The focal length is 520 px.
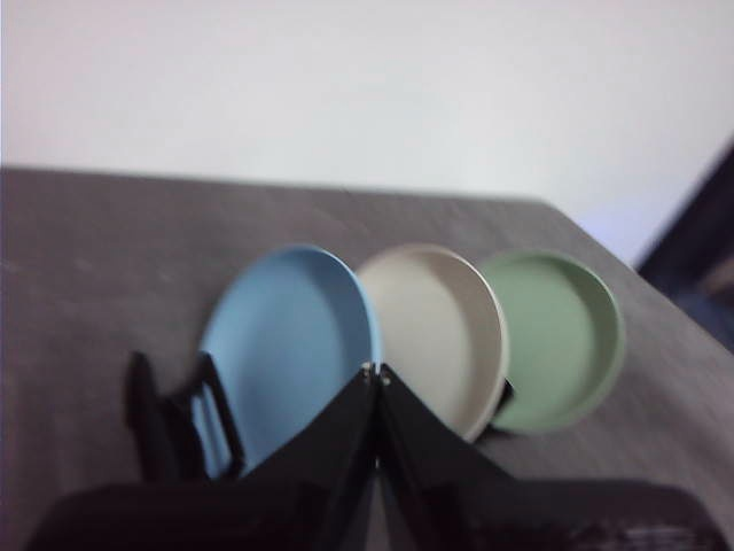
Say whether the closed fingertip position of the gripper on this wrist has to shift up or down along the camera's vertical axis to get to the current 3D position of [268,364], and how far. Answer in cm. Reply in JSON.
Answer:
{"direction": "down", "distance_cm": 4.7}

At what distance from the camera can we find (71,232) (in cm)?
59.6

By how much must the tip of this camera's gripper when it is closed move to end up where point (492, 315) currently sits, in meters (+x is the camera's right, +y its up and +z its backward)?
(0.096, -0.005, -0.296)

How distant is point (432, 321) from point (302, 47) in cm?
45.8

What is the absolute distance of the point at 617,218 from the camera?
139.1cm

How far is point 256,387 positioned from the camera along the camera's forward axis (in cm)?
43.5

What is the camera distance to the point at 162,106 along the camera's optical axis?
69.0 cm

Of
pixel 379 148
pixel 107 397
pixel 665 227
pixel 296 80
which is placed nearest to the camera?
pixel 107 397

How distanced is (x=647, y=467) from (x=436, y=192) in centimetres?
60.8

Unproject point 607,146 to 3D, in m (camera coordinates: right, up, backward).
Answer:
(0.514, 0.288, -1.161)

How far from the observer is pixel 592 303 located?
0.55 meters

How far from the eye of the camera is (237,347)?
450 mm

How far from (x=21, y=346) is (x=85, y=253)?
14.9cm

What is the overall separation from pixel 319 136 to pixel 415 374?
0.49m

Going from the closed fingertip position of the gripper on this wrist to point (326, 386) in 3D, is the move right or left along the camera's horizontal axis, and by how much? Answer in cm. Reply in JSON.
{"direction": "left", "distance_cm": 3.7}

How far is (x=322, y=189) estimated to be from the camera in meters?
0.89

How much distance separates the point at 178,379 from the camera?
488 millimetres

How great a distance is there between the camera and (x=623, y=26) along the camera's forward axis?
94.6cm

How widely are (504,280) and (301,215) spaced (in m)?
0.35

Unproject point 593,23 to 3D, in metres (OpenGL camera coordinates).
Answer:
(0.379, 0.440, -0.911)

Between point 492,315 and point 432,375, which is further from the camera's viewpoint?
point 432,375

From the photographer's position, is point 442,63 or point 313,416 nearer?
point 313,416

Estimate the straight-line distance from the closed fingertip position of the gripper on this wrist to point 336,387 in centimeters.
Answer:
25.8

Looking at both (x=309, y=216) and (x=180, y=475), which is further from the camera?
(x=309, y=216)

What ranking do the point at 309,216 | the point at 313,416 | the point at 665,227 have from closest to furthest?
1. the point at 313,416
2. the point at 309,216
3. the point at 665,227

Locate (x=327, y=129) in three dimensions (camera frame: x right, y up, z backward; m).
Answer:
(-0.076, 0.233, -0.825)

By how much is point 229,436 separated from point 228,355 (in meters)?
0.09
